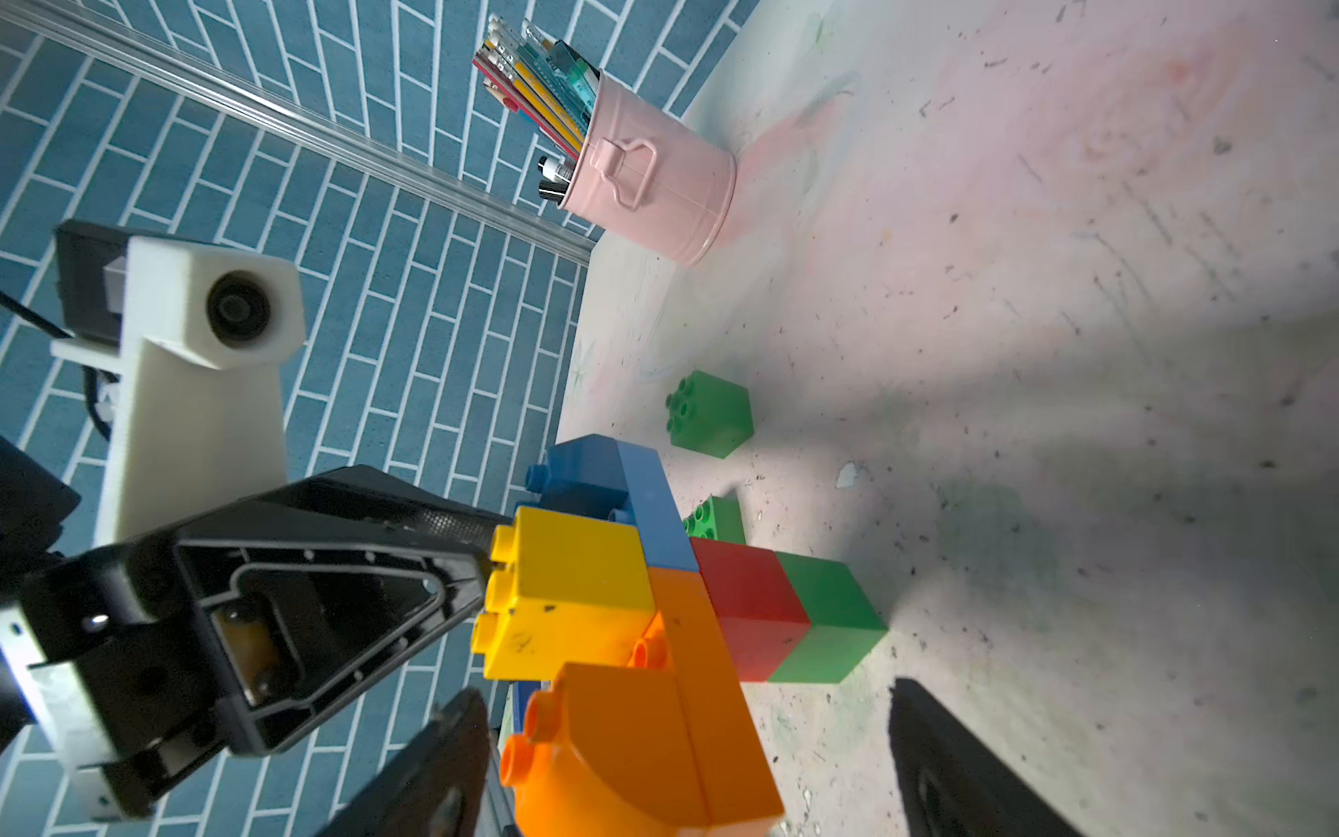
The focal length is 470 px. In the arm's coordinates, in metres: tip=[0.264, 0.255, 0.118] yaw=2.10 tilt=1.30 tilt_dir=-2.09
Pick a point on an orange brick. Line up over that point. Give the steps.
Orange brick: pixel (636, 748)
Going straight down, the gripper lands at: (997, 714)
Offset right in the picture ≈ -0.008 m
Offset up in the picture ≈ -0.008 m
Picture right, in the arm's axes = (cos(yaw), sin(yaw)) = (cos(2.10), sin(2.10)) = (-0.505, 0.863)
Picture up, in the arm's axes = (-sin(yaw), cos(yaw)) = (-0.863, -0.505)
Move = offset right × picture right + offset up × picture up = -0.008 × (-0.505, 0.863) + (-0.008) × (-0.863, -0.505) = (0.011, -0.003) m
Goal = tip + move = (0.264, 0.255) + (0.011, -0.003) = (0.275, 0.252) m
Distance to move = √(0.011² + (-0.003)²) = 0.011 m
Already lined up (within 0.02 m)? 0.011 < 0.02, so yes
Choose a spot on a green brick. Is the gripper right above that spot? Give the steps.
Green brick: pixel (824, 615)
Going straight down, the gripper lands at: (997, 714)
Offset right in the picture ≈ -0.033 m
Offset up in the picture ≈ 0.029 m
Picture right, in the arm's axes = (cos(yaw), sin(yaw)) = (cos(2.10), sin(2.10)) = (-0.505, 0.863)
Picture up, in the arm's axes = (-sin(yaw), cos(yaw)) = (-0.863, -0.505)
Move = offset right × picture right + offset up × picture up = -0.033 × (-0.505, 0.863) + 0.029 × (-0.863, -0.505) = (-0.008, -0.043) m
Goal = tip + move = (0.264, 0.255) + (-0.008, -0.043) = (0.256, 0.212) m
Distance to move = √((-0.008)² + (-0.043)²) = 0.044 m
Lined up (within 0.02 m)? 0.044 ≥ 0.02, so no
